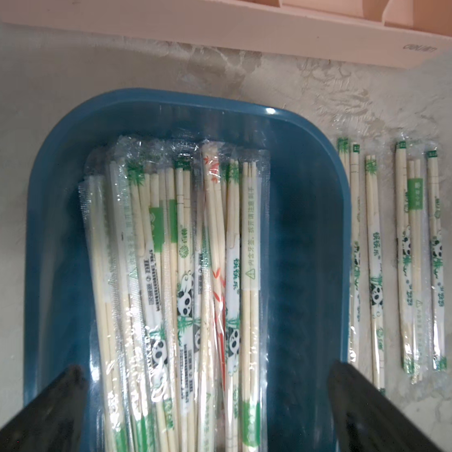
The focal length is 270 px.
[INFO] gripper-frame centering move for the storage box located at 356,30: Right by 0.095 m, up by 0.113 m.
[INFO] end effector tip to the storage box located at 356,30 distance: 0.213 m.
